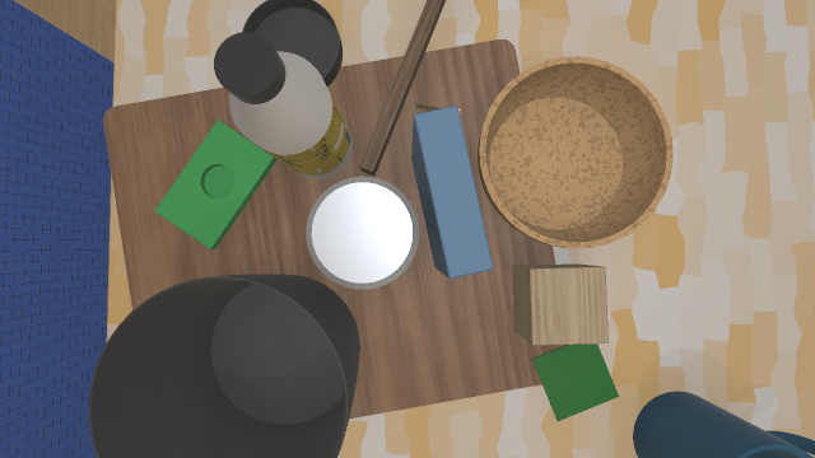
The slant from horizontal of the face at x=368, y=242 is 0°.
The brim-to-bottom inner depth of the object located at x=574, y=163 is 4.6 centimetres.
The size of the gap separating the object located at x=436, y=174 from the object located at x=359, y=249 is 0.9 centimetres.
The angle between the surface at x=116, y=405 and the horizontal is 88°.
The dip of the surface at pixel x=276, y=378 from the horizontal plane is 0°.
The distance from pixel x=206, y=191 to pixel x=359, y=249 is 18.9 centimetres.
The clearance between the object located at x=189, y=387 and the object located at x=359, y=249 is 1.7 centimetres.
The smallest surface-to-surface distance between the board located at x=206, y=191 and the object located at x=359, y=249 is 7.3 centimetres.
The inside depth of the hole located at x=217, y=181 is 0.7 centimetres.
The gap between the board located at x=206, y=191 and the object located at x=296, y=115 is 0.8 centimetres.
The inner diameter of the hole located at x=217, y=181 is 2.8 centimetres.
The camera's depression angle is 88°.
